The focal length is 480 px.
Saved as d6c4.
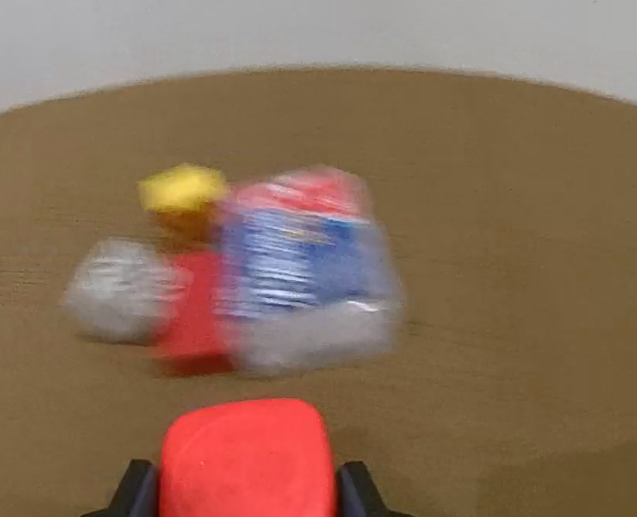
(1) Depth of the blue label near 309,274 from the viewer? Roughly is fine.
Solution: 176 mm
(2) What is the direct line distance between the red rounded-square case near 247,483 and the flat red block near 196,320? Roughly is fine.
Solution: 95 mm
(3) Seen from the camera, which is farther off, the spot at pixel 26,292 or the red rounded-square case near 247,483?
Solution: the spot at pixel 26,292
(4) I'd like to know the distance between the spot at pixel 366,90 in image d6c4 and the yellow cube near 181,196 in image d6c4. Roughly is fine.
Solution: 180 mm
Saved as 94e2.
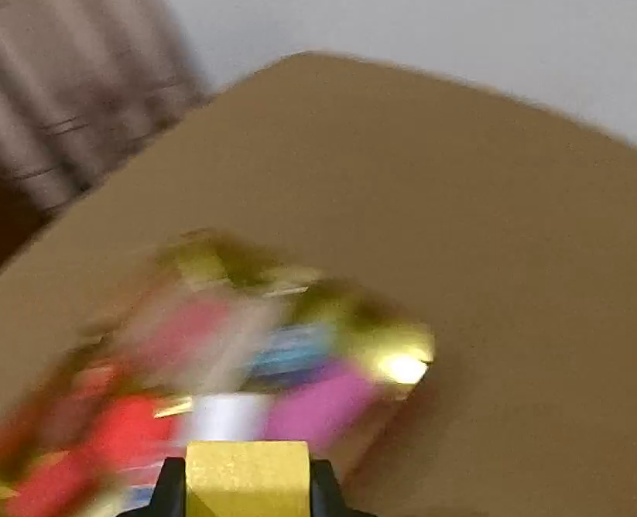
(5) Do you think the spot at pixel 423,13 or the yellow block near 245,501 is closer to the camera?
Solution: the yellow block near 245,501
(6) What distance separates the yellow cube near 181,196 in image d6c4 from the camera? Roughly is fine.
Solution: 229 mm
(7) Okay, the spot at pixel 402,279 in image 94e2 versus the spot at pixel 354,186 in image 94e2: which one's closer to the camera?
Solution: the spot at pixel 402,279 in image 94e2
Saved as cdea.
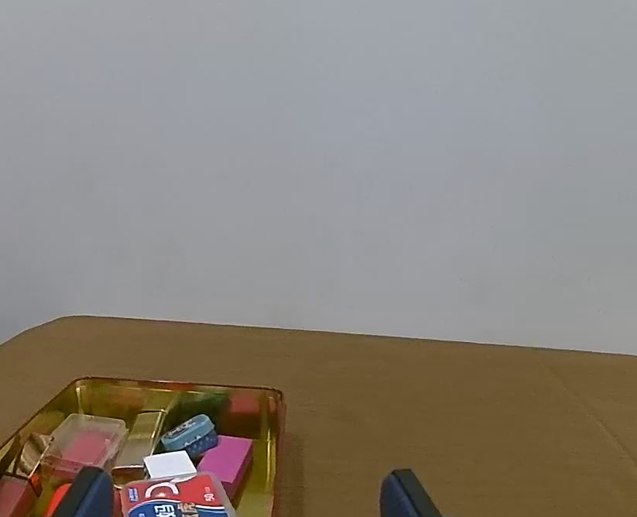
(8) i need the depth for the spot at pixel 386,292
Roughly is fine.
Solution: 646 mm
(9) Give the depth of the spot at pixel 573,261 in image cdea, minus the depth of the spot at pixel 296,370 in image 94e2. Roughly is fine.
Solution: 362 mm
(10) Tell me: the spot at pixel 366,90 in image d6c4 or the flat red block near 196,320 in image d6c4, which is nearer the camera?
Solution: the flat red block near 196,320 in image d6c4
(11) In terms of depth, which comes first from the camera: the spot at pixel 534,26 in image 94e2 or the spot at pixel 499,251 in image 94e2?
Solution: the spot at pixel 499,251 in image 94e2
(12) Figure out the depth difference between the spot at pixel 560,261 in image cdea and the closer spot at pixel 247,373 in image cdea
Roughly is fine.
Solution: 101 mm
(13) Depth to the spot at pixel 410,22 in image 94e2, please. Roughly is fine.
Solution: 481 mm
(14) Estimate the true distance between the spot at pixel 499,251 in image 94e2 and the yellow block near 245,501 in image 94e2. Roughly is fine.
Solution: 257 mm
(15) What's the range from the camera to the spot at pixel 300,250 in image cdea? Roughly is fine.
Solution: 647 mm
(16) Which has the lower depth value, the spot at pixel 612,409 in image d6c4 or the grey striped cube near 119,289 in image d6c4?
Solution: the spot at pixel 612,409 in image d6c4
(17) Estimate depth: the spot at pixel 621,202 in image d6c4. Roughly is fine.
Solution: 227 mm
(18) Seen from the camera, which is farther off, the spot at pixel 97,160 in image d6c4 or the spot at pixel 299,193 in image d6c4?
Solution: the spot at pixel 97,160 in image d6c4
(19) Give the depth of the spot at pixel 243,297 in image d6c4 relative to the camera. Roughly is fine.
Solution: 173 mm
